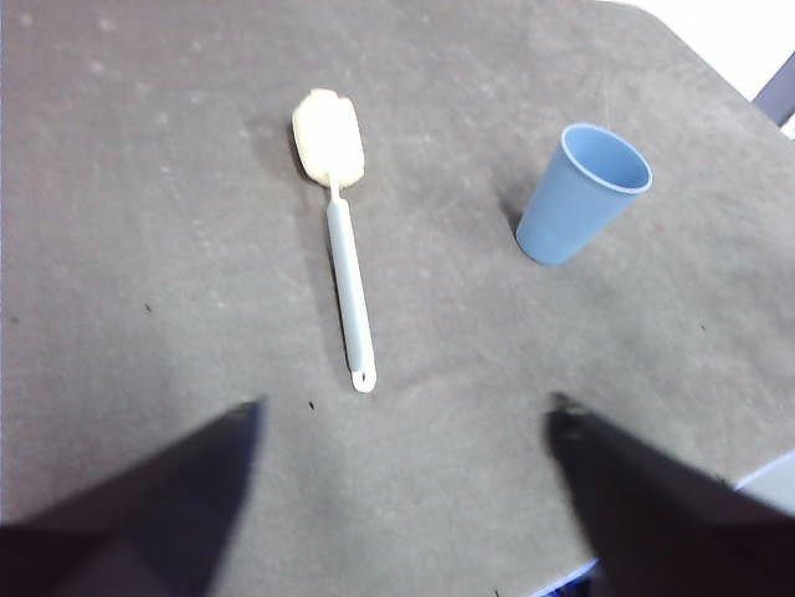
In this wrist-camera shot, is the cup to the right or the left of the handle? Answer in JSON. Answer: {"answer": "right"}
Considering the gripper fingers open to 12 cm, is the cup narrow enough to fit between them? Answer in JSON. Answer: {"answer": true}
